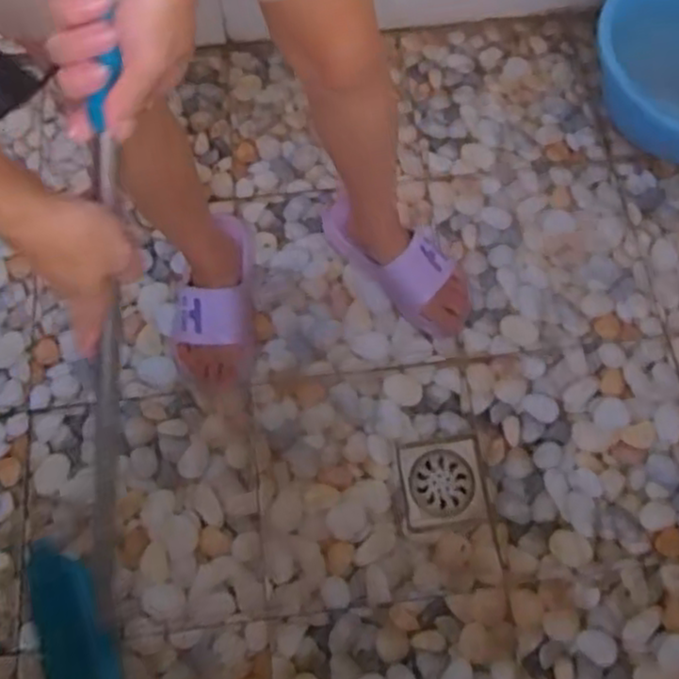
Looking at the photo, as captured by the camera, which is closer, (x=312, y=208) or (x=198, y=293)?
(x=198, y=293)

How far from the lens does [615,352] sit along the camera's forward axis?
3.502 feet

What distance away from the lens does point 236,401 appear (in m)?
1.041

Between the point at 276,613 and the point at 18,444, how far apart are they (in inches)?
16.56

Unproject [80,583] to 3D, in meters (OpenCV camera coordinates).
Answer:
(-0.323, 0.304, 0.958)

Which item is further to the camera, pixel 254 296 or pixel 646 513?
pixel 254 296

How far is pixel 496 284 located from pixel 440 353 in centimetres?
14.4

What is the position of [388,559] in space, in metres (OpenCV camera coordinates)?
(0.064, 0.283, 0.977)

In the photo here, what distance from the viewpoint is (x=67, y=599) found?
37.72 inches

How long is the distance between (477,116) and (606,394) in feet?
1.678

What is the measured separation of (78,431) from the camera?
1036mm

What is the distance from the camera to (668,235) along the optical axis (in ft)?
3.741

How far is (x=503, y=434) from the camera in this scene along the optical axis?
40.41 inches

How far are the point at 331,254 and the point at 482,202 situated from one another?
0.853ft

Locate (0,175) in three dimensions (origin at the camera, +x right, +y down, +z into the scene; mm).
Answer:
(-183, -89, 399)

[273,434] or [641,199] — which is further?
[641,199]

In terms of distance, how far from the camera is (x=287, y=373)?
1.063 meters

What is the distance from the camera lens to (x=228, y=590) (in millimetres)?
964

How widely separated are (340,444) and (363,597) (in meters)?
0.196

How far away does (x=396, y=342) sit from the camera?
1078mm

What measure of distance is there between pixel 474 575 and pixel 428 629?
8.8 cm
